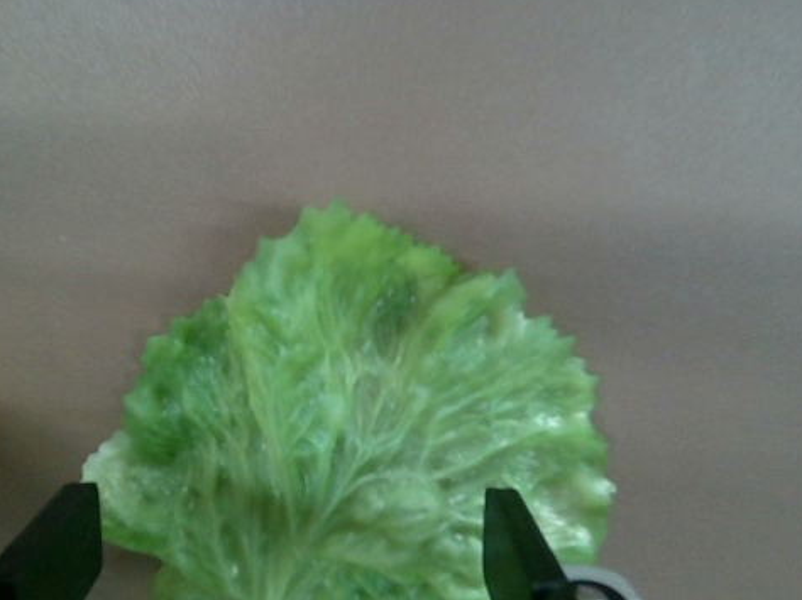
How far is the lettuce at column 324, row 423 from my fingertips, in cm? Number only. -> 2.9
